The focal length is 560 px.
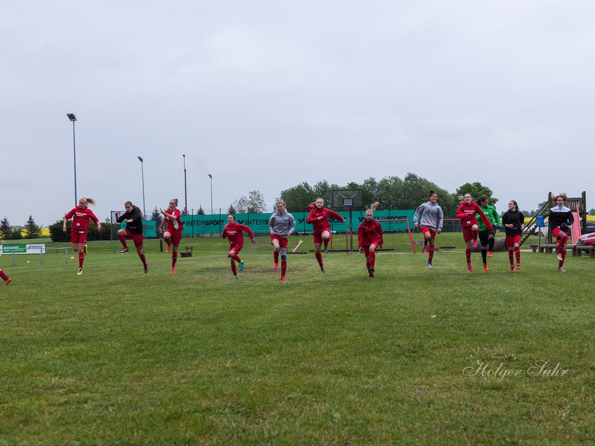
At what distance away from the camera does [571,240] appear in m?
32.6

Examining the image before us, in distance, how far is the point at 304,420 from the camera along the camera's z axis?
396cm

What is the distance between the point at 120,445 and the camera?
3.59m

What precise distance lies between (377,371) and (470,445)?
184 cm

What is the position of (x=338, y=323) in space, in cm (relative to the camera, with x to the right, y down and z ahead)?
(57, 141, 779)

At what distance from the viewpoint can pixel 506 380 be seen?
487cm

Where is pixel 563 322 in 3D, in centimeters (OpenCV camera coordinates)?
(360, 135, 738)

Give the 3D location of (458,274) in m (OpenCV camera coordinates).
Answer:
(4.38, 1.40, 14.97)

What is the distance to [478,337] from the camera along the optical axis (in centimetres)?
659

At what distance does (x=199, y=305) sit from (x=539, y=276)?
8.57 meters

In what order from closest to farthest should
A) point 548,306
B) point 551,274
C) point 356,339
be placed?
point 356,339 < point 548,306 < point 551,274

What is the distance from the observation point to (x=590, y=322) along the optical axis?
7.34 meters

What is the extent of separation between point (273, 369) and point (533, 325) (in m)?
3.81

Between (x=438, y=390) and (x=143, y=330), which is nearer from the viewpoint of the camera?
(x=438, y=390)

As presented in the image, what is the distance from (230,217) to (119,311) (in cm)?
739

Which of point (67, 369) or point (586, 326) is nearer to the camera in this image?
point (67, 369)

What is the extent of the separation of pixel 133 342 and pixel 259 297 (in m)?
4.23

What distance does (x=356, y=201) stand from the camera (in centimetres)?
4161

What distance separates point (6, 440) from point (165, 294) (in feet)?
26.4

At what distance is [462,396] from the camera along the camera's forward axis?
441 cm

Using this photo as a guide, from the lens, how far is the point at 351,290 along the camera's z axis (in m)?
11.5

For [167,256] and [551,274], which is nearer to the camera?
[551,274]

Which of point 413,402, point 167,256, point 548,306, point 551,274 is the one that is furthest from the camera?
point 167,256
